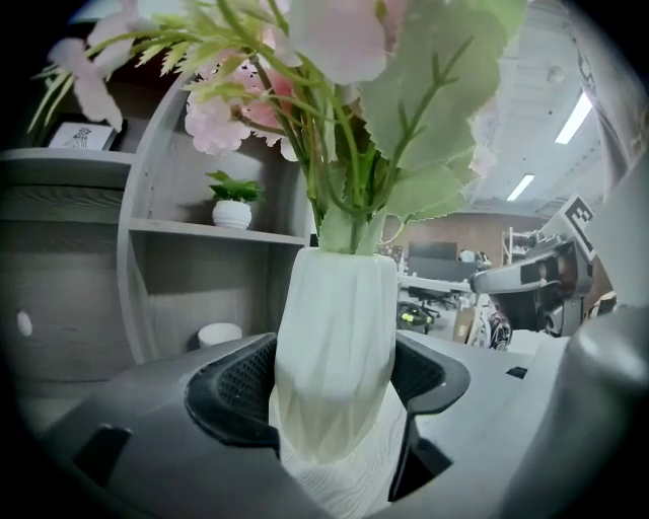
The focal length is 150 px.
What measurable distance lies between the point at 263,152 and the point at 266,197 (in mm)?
115

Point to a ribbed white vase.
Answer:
(334, 355)

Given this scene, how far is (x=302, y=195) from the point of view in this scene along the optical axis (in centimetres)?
29.2

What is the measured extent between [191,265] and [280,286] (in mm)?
183

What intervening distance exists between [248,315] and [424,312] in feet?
6.591

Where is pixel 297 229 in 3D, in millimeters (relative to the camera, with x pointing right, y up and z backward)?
(-58, 60, -301)

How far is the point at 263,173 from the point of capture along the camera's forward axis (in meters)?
0.323

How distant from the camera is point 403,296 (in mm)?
2716

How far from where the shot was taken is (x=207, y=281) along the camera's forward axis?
25.6cm

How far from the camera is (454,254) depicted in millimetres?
1544

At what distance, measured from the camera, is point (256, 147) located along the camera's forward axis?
29.7cm

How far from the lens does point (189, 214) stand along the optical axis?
8.63 inches

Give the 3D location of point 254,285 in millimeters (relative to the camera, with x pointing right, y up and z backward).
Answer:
(-170, -61, -337)

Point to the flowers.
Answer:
(303, 61)

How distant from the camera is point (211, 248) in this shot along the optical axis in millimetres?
259

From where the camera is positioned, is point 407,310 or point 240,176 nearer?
point 240,176

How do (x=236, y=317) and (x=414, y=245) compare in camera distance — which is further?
(x=414, y=245)

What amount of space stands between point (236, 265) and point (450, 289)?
210.0 centimetres

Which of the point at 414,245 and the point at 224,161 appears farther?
the point at 414,245
